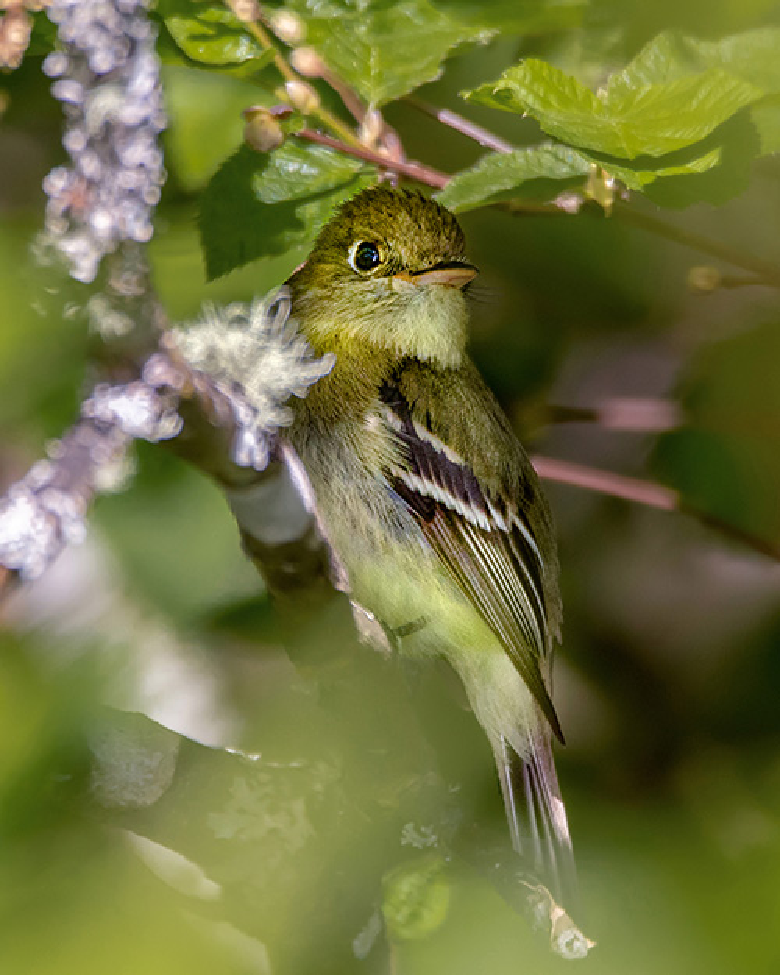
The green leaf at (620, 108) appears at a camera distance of 30cm.
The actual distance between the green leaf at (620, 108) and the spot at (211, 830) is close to 16cm.
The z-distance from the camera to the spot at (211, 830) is 34cm.
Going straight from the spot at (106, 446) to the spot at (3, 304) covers 8cm.
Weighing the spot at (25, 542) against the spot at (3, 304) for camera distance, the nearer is the spot at (25, 542).
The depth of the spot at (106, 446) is 28cm.
